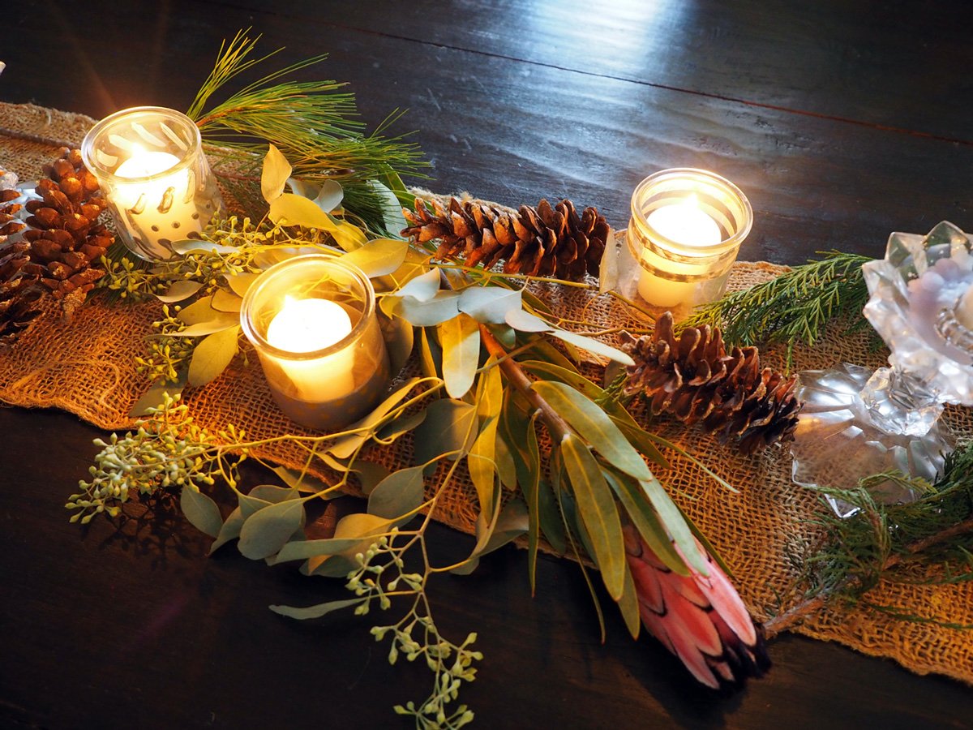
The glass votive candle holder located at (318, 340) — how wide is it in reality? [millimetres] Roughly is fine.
60
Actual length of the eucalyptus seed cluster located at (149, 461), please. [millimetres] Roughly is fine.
87
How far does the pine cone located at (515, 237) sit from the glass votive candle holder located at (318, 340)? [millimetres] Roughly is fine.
119
